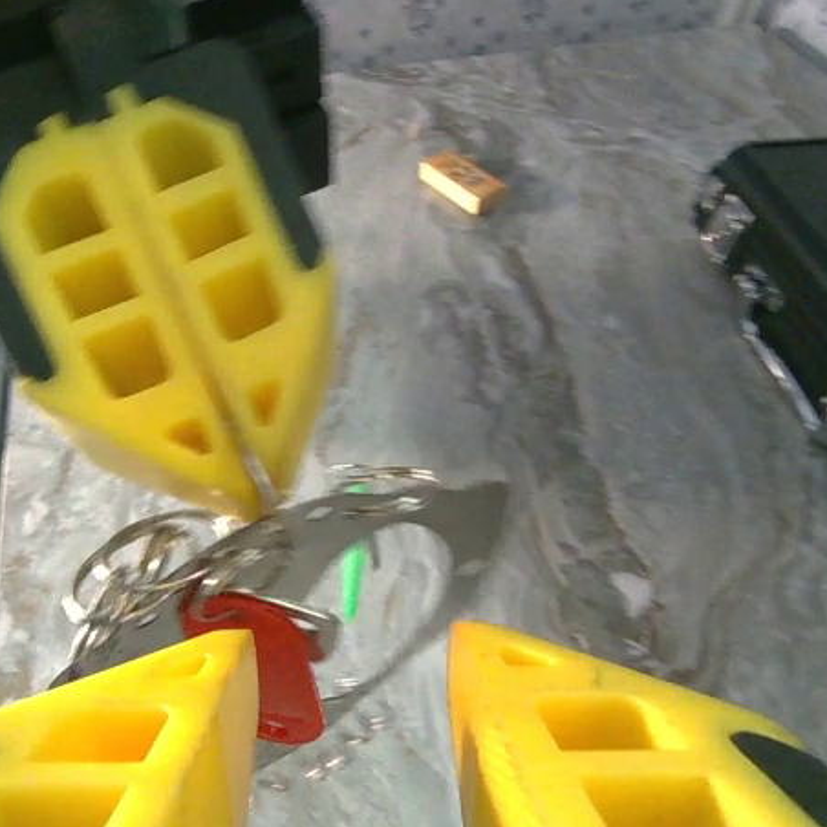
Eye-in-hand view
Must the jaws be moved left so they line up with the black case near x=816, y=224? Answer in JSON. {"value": false}
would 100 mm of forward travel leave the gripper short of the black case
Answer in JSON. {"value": true}
